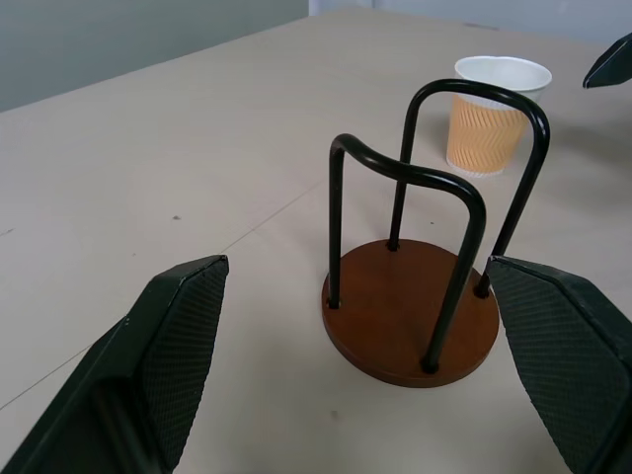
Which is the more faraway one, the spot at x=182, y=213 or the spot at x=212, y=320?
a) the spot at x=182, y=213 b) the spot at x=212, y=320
a
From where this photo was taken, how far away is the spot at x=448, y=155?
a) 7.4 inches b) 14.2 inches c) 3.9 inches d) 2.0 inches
b
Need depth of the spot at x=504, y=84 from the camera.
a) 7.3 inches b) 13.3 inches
b
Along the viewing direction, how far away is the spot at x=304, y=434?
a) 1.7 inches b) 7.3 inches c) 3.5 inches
b
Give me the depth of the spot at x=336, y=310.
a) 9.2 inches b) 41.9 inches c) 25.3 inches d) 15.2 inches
a
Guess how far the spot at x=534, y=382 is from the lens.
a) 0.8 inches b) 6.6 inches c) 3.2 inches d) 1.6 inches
c
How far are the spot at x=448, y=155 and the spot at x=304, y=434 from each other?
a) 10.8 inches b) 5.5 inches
a
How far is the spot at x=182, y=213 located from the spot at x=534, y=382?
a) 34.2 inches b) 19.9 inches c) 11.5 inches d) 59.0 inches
c
